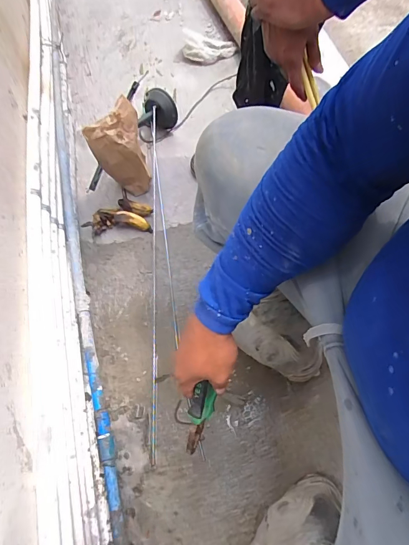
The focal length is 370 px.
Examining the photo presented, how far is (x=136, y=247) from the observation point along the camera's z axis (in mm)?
943

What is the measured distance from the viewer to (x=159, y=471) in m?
0.708

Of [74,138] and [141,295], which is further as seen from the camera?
[74,138]

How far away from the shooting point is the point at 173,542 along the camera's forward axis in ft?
2.157

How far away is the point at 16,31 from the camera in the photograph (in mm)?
848

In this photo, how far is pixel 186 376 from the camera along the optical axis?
468 millimetres

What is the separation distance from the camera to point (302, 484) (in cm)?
62.4

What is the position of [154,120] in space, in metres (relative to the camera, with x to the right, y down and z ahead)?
(-0.144, -0.443, 1.067)

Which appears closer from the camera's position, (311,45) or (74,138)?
(311,45)

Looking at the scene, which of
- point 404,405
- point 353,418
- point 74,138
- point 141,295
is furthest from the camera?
point 74,138

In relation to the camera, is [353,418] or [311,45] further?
[311,45]

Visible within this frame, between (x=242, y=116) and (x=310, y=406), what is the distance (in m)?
0.576

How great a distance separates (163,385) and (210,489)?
0.699 feet

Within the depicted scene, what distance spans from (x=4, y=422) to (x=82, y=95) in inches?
41.43

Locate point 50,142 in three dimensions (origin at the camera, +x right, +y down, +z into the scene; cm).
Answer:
(-35.7, -30.2, 85.3)

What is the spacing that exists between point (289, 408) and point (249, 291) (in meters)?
0.444

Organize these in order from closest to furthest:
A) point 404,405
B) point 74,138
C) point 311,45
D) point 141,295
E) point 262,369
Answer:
point 404,405 → point 311,45 → point 262,369 → point 141,295 → point 74,138

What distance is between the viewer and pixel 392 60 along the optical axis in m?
0.259

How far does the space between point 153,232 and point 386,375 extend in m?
0.739

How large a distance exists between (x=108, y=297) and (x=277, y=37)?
0.625 metres

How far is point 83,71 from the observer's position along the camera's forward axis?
119.5 centimetres

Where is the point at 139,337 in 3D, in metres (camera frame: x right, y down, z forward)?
(-0.147, 0.148, 0.834)

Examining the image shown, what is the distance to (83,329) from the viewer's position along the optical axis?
0.702 meters
